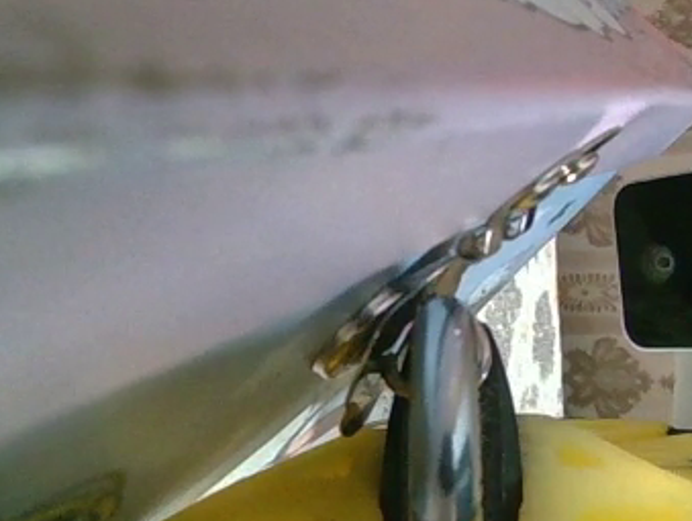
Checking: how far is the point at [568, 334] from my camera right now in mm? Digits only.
631
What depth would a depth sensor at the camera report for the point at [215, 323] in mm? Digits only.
69
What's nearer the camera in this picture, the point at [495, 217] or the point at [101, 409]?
point at [101, 409]
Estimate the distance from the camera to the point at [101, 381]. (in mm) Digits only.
64
